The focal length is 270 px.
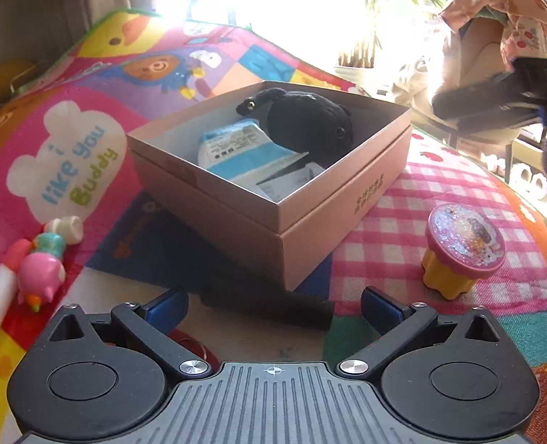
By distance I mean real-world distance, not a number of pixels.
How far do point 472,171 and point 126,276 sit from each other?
365mm

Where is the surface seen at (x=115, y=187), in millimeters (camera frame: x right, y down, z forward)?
(-166, -36, 250)

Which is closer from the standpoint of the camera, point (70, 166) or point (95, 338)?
point (95, 338)

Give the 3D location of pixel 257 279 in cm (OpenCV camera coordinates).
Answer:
(-0.9, 3.4, 15.9)

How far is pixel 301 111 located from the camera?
22.6 centimetres

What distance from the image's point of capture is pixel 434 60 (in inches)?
24.13

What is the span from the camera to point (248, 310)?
145 mm

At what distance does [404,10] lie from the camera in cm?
106.5

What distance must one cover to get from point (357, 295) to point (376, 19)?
168.2 centimetres

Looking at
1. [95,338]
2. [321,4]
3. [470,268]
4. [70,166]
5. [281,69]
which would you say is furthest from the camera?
[321,4]

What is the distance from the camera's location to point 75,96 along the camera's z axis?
0.24 metres

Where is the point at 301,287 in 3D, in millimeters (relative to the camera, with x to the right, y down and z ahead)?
(17, 40, 161)

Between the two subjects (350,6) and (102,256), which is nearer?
(102,256)

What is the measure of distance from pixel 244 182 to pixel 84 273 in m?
0.15

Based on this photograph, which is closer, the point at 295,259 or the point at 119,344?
the point at 119,344

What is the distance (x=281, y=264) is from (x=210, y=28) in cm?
51.8

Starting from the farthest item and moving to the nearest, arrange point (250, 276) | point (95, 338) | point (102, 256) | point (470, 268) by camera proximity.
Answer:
1. point (102, 256)
2. point (250, 276)
3. point (470, 268)
4. point (95, 338)

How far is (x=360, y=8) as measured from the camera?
113.9 centimetres

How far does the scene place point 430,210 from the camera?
0.20 metres

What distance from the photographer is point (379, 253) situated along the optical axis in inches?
6.85

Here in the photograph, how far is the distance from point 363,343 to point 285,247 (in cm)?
6.8

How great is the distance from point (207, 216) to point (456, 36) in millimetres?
851

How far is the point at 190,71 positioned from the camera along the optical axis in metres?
0.33
